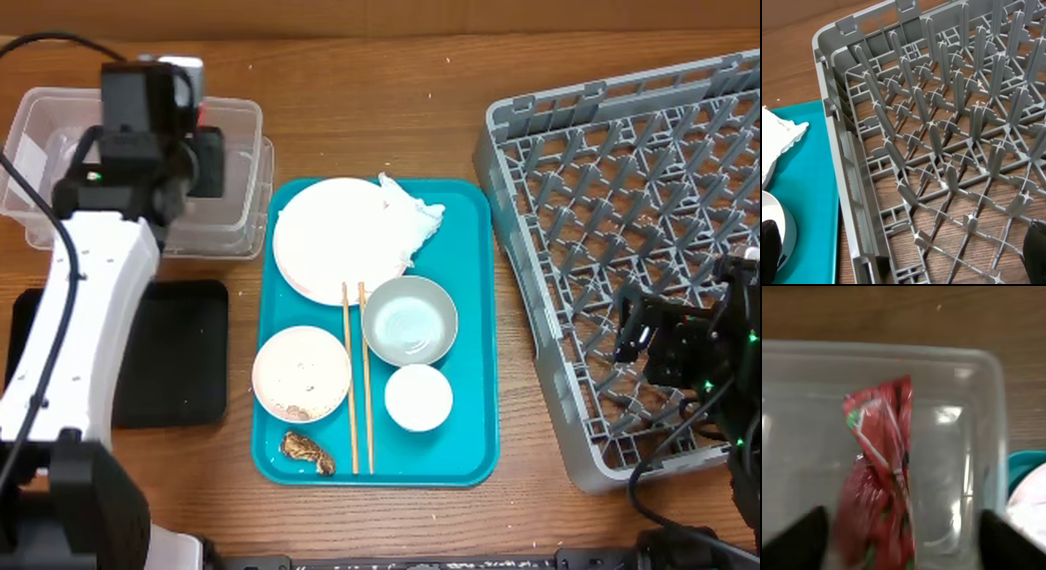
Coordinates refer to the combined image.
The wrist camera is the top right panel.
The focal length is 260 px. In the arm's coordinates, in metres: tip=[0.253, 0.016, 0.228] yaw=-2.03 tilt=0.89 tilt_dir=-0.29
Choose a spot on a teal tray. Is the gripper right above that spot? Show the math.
Teal tray: pixel (808, 174)
Where the gripper would land: (941, 254)
Offset right in the picture ≈ -0.194 m
Offset up in the picture ≈ 0.111 m
Picture right, in the arm's axes = (cos(yaw), sin(yaw)) = (cos(-2.03), sin(-2.03)) = (-0.443, -0.896)
Picture up, in the arm's axes = (-sin(yaw), cos(yaw)) = (0.896, -0.443)
Move = offset right × picture right + offset up × picture up = -0.194 × (-0.443, -0.896) + 0.111 × (0.896, -0.443) = (0.185, 0.125) m
New position = tip + move = (0.253, 0.016) + (0.185, 0.125) = (0.438, 0.141) m
Distance to move = √(0.185² + 0.125²) = 0.223 m
Lined up (within 0.02 m)? 0.223 ≥ 0.02, so no
